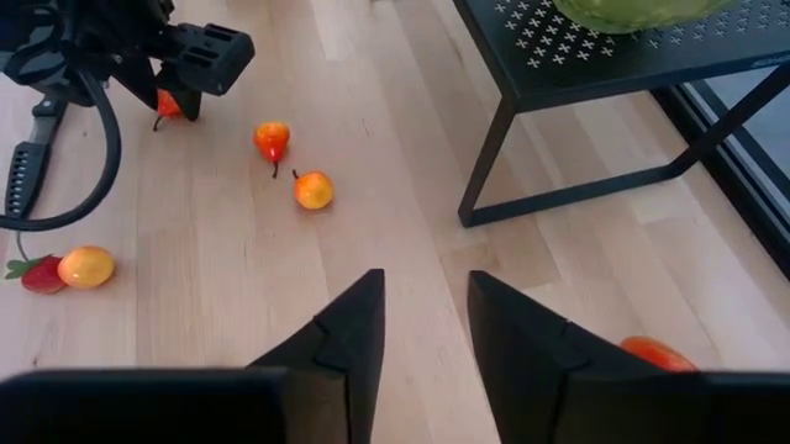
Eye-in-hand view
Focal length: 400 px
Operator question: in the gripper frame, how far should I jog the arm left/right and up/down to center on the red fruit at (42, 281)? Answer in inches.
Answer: left 10.4, down 3.4
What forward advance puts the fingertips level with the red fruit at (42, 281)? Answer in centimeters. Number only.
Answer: 15.7
